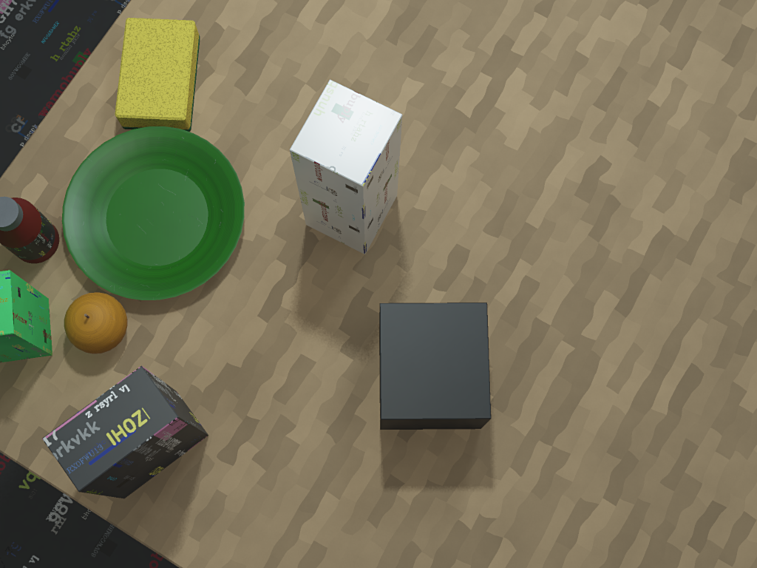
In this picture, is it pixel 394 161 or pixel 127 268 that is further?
pixel 127 268

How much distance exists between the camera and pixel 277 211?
106.6 centimetres

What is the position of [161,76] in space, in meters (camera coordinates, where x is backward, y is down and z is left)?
(-1.063, -0.215, 0.225)

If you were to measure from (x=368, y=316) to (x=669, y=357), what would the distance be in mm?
305

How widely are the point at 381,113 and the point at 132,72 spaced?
335 mm

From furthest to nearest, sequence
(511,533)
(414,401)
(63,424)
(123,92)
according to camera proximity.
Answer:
(123,92) → (511,533) → (414,401) → (63,424)

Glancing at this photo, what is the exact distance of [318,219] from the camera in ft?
3.33

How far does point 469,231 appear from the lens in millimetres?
1061

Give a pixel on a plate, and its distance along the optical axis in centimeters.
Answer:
(153, 213), 106.0 centimeters

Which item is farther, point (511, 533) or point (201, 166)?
point (201, 166)

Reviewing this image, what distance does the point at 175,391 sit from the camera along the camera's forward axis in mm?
1003

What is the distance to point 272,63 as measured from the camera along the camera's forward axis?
1.10 metres

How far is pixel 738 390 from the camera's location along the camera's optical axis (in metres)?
1.02

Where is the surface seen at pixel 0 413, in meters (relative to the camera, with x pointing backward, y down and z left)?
(-1.014, 0.128, 0.373)

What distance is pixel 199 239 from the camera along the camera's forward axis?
1054mm

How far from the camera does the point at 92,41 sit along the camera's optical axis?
2112mm

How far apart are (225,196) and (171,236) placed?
6.9 cm

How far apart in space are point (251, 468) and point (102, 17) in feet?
4.63
